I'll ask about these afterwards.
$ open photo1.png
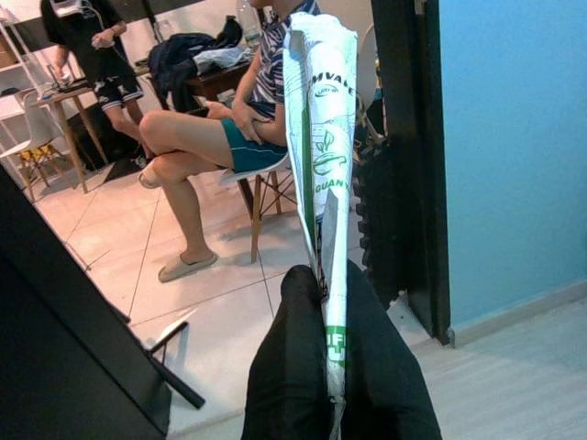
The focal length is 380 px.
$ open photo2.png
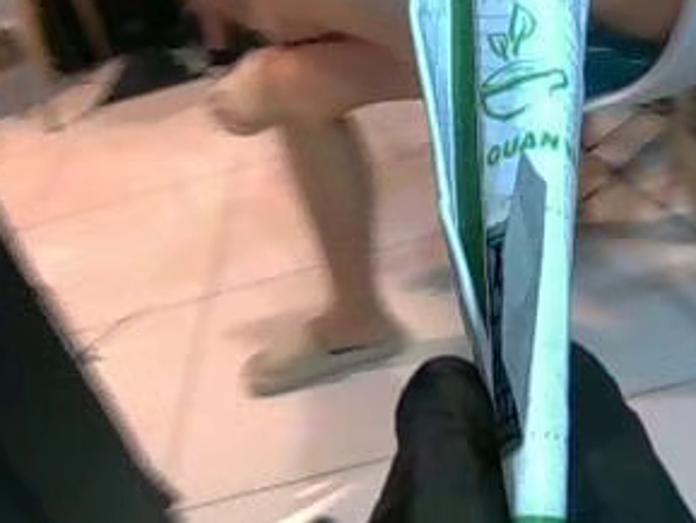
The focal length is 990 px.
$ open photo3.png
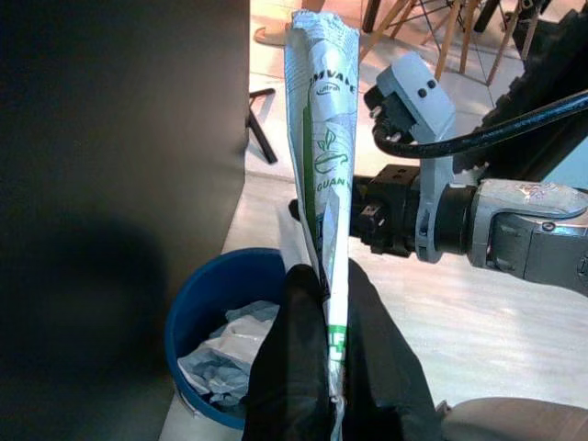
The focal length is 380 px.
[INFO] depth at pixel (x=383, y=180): 27.5 centimetres.
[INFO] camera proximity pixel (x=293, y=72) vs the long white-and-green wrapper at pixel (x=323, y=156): The long white-and-green wrapper at pixel (x=323, y=156).
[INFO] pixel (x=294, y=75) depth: 12.5 centimetres.
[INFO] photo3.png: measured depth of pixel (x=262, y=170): 102.5 centimetres.
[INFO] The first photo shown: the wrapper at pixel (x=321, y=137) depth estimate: 11.0 centimetres.
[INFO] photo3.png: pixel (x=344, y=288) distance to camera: 7.4 centimetres.
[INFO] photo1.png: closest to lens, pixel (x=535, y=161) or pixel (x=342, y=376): Pixel (x=342, y=376).
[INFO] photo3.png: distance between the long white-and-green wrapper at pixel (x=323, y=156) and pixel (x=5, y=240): 20.1 centimetres.
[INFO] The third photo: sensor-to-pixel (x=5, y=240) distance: 20.7 centimetres.
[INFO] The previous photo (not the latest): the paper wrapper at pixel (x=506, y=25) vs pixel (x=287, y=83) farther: Pixel (x=287, y=83).
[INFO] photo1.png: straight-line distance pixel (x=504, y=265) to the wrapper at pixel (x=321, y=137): 93.8 centimetres.
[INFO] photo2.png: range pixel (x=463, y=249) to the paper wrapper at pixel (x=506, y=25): 2.6 centimetres.
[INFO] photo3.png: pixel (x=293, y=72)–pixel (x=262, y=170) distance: 90.8 centimetres.
